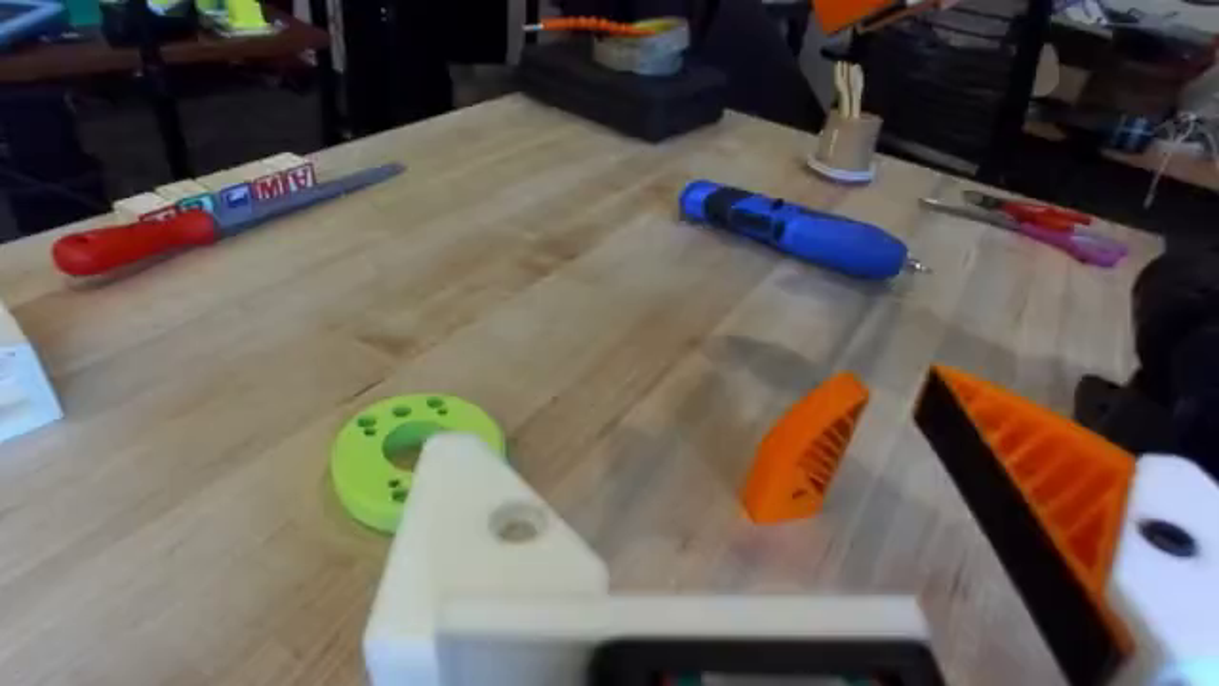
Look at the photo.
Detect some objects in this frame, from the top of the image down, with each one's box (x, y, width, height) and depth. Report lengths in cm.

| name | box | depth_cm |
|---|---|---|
| tape roll | [592, 17, 97, 59] | 83.3 |
| black case | [518, 40, 210, 103] | 85.6 |
| wooden letter block | [282, 162, 34, 30] | 60.3 |
| wooden letter block | [253, 172, 37, 30] | 58.6 |
| blue electric screwdriver | [680, 181, 246, 99] | 59.1 |
| wooden letter block | [217, 183, 36, 29] | 56.3 |
| red handled pliers | [962, 191, 131, 41] | 75.3 |
| orange plastic wedge | [743, 373, 126, 151] | 34.9 |
| green plastic ring | [330, 394, 175, 140] | 33.8 |

